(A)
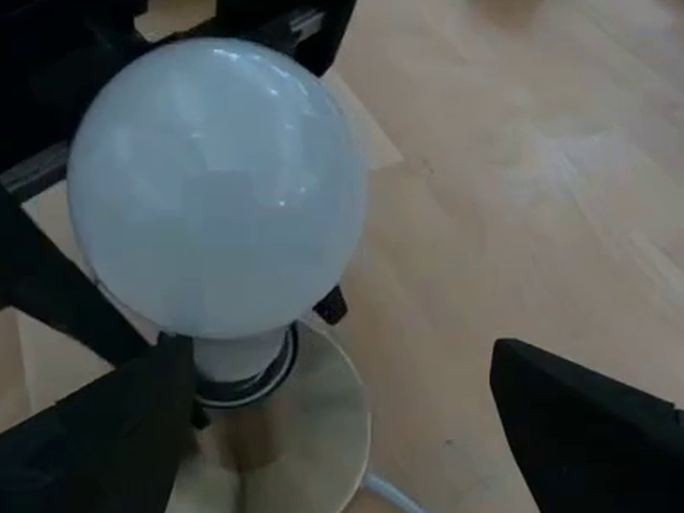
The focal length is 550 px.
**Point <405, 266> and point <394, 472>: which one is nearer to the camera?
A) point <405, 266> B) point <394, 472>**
B) point <394, 472>

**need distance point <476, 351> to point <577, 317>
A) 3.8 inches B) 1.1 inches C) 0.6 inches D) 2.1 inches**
D) 2.1 inches

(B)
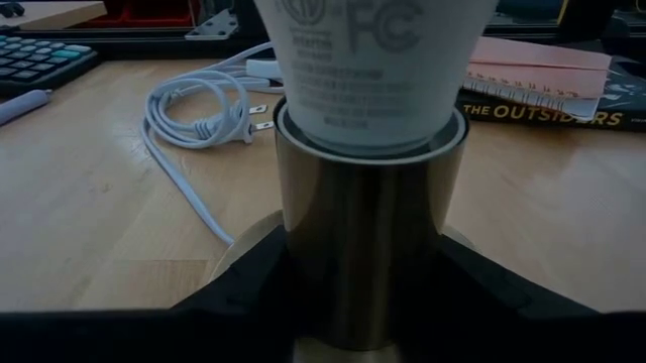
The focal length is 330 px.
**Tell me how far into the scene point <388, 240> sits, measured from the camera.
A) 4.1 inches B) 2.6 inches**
B) 2.6 inches

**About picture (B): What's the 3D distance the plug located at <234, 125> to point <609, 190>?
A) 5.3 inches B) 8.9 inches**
B) 8.9 inches

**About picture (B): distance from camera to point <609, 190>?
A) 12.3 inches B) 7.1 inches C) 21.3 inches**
B) 7.1 inches

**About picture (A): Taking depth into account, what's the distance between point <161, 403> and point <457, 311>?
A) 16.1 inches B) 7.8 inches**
B) 7.8 inches

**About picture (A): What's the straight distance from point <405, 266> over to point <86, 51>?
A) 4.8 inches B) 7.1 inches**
B) 7.1 inches

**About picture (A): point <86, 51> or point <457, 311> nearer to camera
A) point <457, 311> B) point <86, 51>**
B) point <86, 51>

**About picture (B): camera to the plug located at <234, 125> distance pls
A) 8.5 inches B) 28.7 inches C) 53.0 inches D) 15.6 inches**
A) 8.5 inches

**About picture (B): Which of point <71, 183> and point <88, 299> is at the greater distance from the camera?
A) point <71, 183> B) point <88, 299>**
A) point <71, 183>

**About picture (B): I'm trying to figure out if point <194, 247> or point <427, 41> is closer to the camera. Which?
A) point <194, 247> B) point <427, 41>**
B) point <427, 41>

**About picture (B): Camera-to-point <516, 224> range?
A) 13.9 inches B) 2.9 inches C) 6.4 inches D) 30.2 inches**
C) 6.4 inches

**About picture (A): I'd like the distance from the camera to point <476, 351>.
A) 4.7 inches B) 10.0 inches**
B) 10.0 inches

